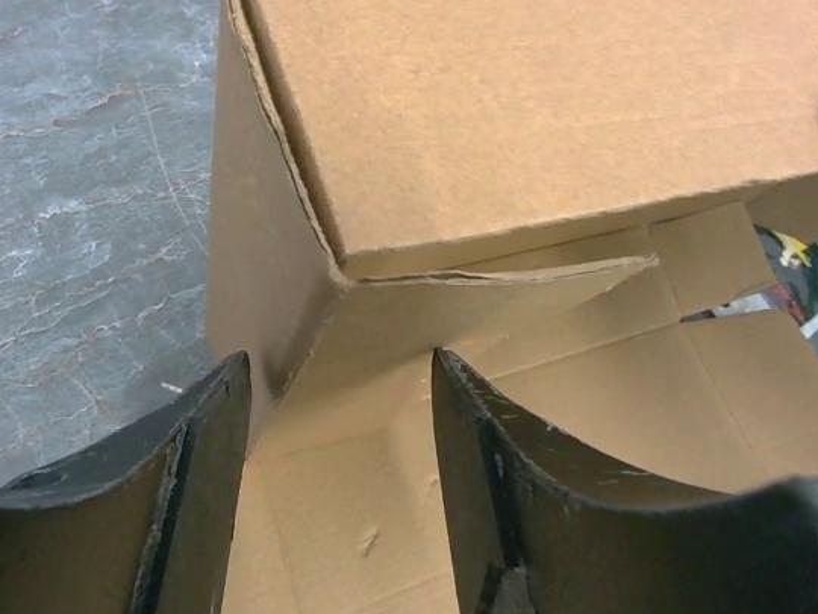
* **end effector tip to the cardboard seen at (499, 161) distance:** 6.9 cm
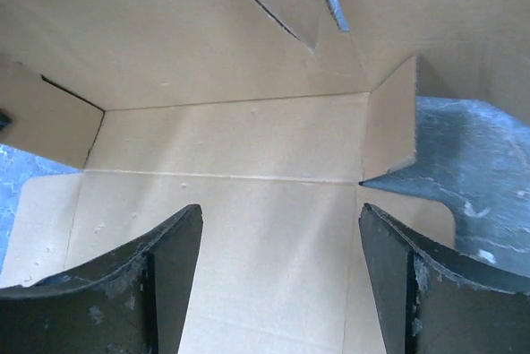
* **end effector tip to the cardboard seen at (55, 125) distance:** 24.2 cm
